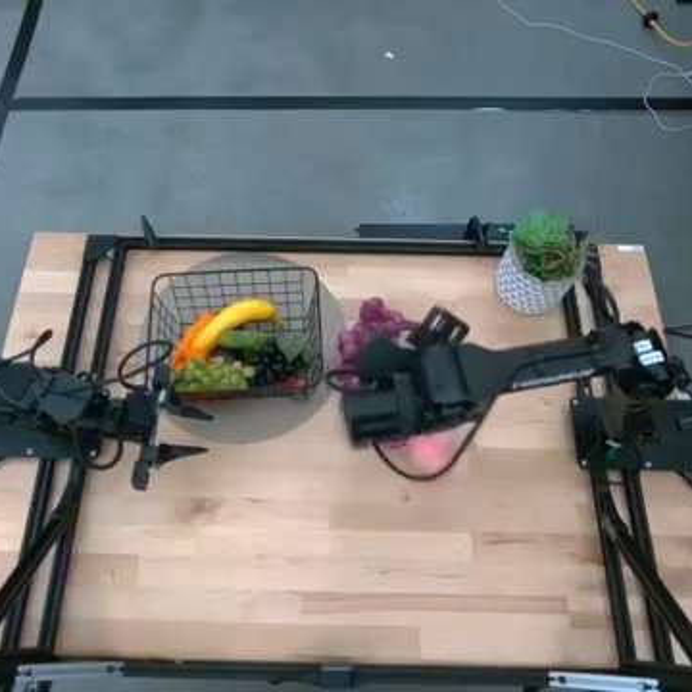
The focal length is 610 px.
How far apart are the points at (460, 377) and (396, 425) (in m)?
0.099
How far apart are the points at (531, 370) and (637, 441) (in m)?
0.403
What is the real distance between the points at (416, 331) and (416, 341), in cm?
1.3
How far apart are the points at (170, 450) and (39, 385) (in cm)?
20.3
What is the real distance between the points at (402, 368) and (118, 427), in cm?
42.6
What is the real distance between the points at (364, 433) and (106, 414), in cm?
40.2
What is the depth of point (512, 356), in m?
0.630
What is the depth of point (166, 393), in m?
0.912
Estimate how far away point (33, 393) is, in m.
0.853
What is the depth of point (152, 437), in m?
0.890
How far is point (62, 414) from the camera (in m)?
0.782
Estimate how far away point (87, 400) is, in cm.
79.4
